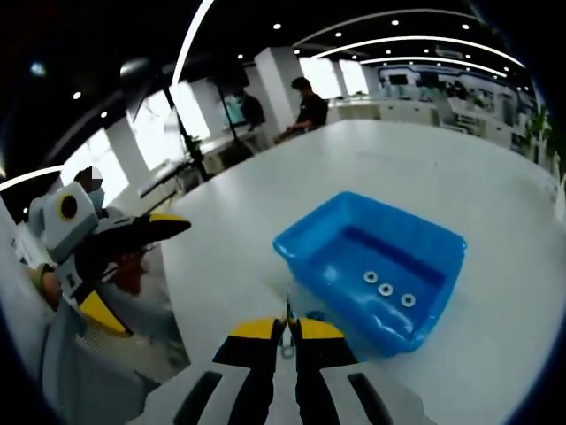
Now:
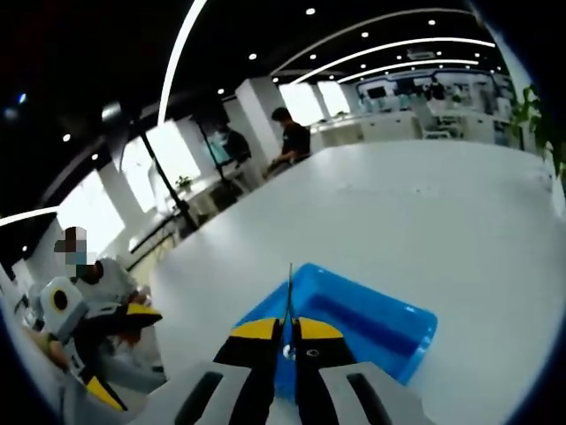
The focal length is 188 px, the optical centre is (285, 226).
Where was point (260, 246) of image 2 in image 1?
[283, 189]
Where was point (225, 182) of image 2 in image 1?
[237, 143]
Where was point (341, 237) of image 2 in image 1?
[366, 187]
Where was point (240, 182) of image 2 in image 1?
[251, 145]
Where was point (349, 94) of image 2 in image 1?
[370, 76]
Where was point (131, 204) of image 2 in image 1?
[137, 162]
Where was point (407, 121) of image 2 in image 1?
[425, 112]
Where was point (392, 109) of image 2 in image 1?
[411, 98]
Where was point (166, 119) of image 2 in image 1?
[180, 81]
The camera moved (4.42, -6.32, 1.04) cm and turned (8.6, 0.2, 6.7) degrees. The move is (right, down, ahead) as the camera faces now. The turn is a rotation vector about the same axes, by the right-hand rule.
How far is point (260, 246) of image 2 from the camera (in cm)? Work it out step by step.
Same point in image 1: (283, 189)
Lens distortion: small
With the camera's turn undone = (283, 189) rotated by (-8.6, -0.2, -6.7) degrees = (280, 218)
Disparity in y = 218 - 246 = -28 px
Pixels from centre = 218 - 226 = -8 px
Depth = (focal length * move down - pixels from centre * move ahead) / disparity = (188 * (-6.32) - (-8) * 1.04) / (-28) = (-1188.16 - (-8.32)) / (-28) = -1179.84 / (-28) = 42.1 cm
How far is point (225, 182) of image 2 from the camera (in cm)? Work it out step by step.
Same point in image 1: (237, 143)
Lens distortion: too large to triangulate
Estimated depth ~ 182.7 cm
